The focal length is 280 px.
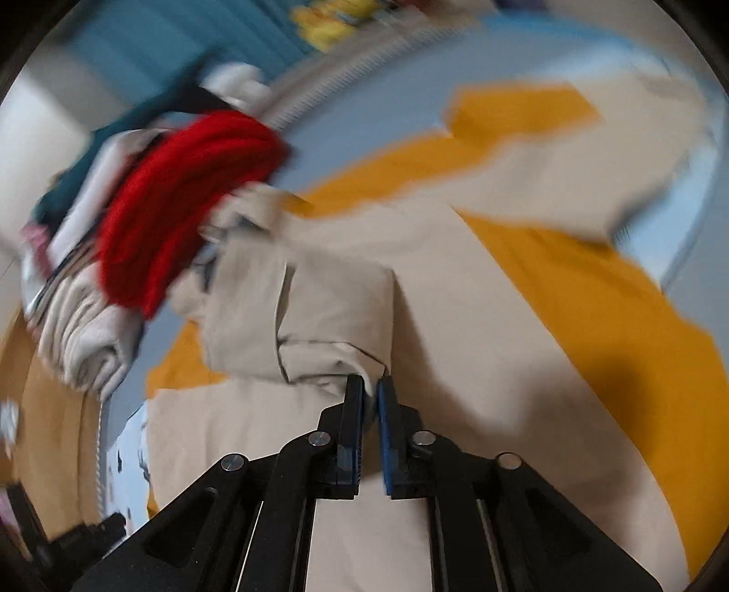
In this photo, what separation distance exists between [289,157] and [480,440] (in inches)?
25.25

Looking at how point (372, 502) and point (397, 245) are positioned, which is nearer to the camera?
point (372, 502)

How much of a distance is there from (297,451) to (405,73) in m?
0.779

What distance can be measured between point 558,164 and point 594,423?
0.201m

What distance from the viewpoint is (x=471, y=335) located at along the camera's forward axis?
16.6 cm

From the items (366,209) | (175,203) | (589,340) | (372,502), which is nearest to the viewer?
(589,340)

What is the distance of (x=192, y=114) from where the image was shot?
0.527 meters

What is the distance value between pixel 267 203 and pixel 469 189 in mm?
230

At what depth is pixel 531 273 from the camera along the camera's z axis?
0.520ft

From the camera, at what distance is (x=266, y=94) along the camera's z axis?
74.7cm

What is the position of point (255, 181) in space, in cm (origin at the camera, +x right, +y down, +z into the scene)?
(-23.1, -26.7, 51.3)

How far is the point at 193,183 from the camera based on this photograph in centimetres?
45.3

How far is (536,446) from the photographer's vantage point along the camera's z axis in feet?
0.374

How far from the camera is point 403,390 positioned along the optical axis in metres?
0.173

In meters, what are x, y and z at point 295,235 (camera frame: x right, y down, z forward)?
(-0.084, -0.087, 0.319)

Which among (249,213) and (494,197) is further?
(249,213)

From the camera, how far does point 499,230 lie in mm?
186
